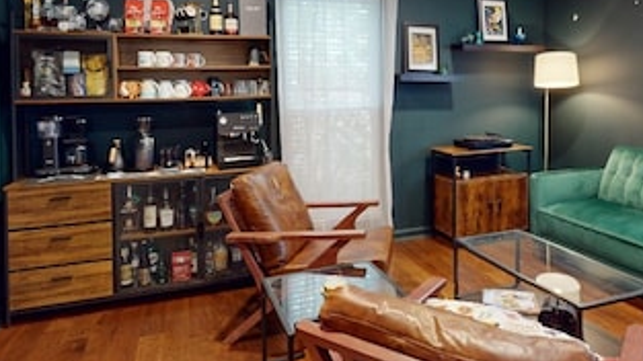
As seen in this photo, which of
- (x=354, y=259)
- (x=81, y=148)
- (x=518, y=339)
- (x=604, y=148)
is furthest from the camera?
(x=604, y=148)

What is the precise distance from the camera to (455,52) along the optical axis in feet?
14.3

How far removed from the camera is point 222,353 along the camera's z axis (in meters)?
2.65

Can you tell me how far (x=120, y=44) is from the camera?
3.56 m

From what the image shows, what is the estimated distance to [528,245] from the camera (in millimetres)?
2785

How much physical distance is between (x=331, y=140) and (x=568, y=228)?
1838mm

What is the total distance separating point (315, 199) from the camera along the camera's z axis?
4.04 metres

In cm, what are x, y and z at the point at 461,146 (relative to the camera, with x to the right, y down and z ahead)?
(121, -30, 426)

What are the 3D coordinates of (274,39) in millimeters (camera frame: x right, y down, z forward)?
(-341, -1079, 3838)

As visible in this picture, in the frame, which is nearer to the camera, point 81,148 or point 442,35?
point 81,148

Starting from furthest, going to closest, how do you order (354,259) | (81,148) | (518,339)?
(81,148) → (354,259) → (518,339)

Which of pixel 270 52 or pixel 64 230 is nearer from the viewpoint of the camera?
pixel 64 230

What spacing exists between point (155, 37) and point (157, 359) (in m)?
1.95

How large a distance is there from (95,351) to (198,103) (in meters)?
1.74

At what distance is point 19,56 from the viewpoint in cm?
320

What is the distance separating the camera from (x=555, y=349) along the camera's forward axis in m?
0.99

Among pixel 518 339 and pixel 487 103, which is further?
pixel 487 103

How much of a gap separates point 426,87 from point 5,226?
3152mm

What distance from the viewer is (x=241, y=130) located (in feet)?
11.8

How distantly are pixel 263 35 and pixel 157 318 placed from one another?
1945 millimetres

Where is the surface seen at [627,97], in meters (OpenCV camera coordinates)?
(2.44, -0.67, 3.79)

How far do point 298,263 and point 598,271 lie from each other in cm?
147

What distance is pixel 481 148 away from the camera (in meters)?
4.15
